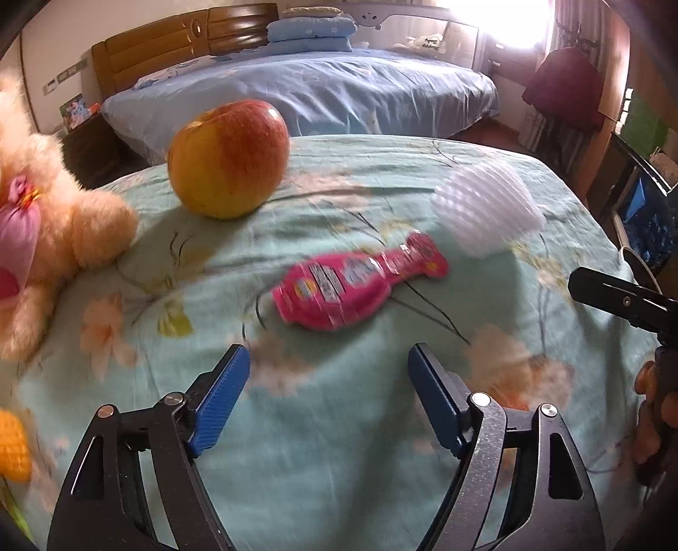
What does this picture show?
A gripper is over a floral cloth holding an apple, a pink wrapped item, a white foam net and a plush toy, with a bed in the background.
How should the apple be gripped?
Gently around its sides, without squeezing hard.
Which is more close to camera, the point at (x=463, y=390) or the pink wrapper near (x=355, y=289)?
The point at (x=463, y=390).
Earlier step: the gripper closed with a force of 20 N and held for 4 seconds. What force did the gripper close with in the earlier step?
The gripper closed with a force of 20 N.
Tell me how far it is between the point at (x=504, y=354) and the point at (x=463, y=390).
Approx. 2.6 in.
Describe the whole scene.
Several things lie on a light green cloth with a floral pattern, including a red and yellow apple, a shiny pink package, a white foam net and a plush toy at the left edge. The dark jaws of a gripper with blue pads reach in from the bottom. Behind them is a bedroom with a wooden headboard, a bed with blue covers and a bright window.
